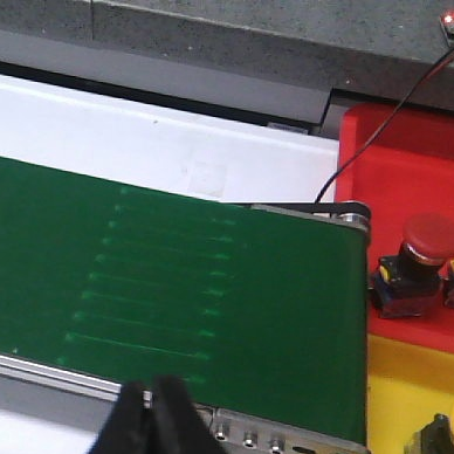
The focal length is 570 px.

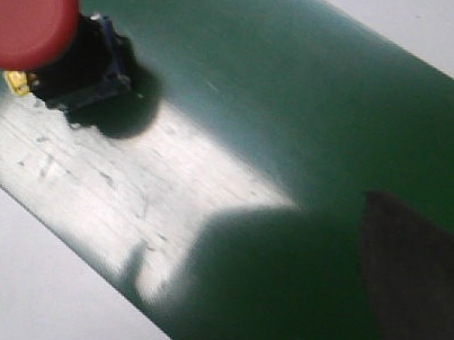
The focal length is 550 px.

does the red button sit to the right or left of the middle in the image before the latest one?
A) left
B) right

B

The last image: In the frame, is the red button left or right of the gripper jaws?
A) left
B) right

A

